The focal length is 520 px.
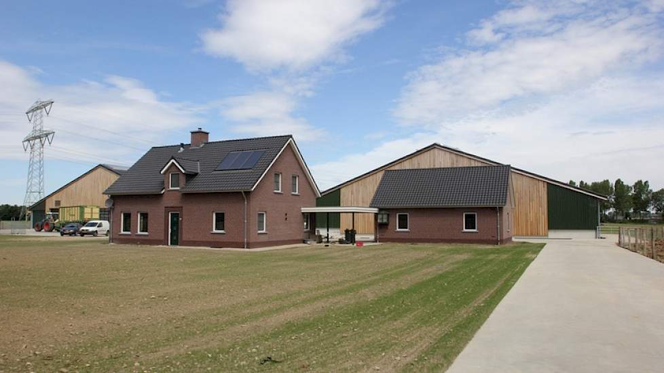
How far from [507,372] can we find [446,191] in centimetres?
2949

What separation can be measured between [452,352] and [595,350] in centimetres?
201

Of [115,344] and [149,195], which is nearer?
[115,344]

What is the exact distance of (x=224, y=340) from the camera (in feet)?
24.1

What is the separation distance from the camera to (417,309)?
9672 millimetres

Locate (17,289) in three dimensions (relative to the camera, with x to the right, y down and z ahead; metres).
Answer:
(-7.21, 2.38, 11.94)

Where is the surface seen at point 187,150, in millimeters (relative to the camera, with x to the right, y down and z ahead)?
(-9636, -2381, 34719)

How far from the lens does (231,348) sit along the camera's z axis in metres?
6.92

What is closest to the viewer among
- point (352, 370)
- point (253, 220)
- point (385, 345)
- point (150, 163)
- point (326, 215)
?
point (352, 370)

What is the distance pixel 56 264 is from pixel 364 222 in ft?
96.1

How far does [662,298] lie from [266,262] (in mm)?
12751

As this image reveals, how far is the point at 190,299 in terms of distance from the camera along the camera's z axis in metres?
11.0

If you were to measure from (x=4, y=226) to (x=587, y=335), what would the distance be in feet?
250

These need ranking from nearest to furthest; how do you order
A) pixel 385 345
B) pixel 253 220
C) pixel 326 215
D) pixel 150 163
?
pixel 385 345 < pixel 253 220 < pixel 150 163 < pixel 326 215

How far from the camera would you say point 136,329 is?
810 centimetres

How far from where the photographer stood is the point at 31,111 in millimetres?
69625

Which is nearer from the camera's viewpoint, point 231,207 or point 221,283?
point 221,283

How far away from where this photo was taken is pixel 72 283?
1324 cm

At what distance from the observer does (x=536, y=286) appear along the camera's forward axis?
43.2ft

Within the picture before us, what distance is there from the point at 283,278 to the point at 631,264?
13.2 m

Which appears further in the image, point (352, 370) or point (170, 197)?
point (170, 197)

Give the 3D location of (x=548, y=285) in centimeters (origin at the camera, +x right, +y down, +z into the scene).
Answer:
(555, 254, 1330)

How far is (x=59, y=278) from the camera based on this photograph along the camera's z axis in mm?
14156
